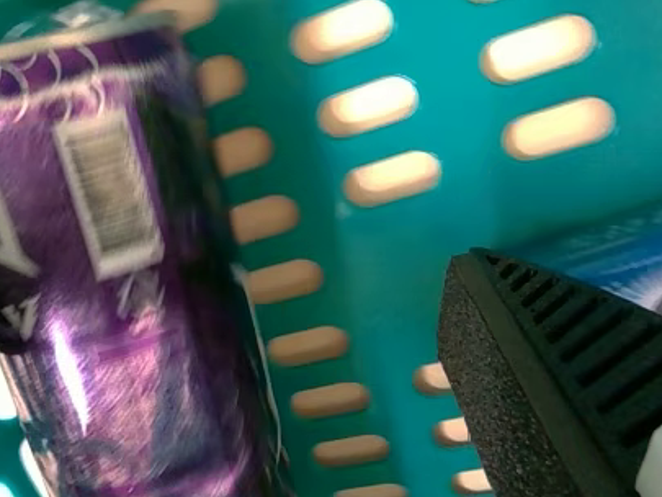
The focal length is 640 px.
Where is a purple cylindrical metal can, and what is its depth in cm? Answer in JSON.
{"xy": [61, 144], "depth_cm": 10.7}
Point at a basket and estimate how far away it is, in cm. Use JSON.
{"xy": [427, 90], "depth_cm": 14.0}
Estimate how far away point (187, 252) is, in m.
0.121
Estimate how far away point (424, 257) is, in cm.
15.4
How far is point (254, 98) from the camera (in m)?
0.148
